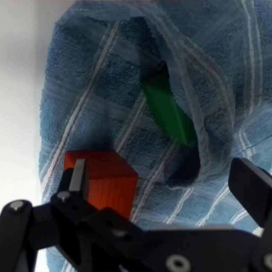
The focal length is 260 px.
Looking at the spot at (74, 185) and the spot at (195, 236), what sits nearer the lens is the spot at (195, 236).
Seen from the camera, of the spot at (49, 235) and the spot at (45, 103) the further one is the spot at (45, 103).
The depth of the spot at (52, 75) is 186 mm.
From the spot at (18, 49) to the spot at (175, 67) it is 113 mm.
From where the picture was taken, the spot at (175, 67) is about 170 mm away.
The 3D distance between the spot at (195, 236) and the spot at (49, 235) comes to 61 mm.
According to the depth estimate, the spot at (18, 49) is 181 mm from the camera.
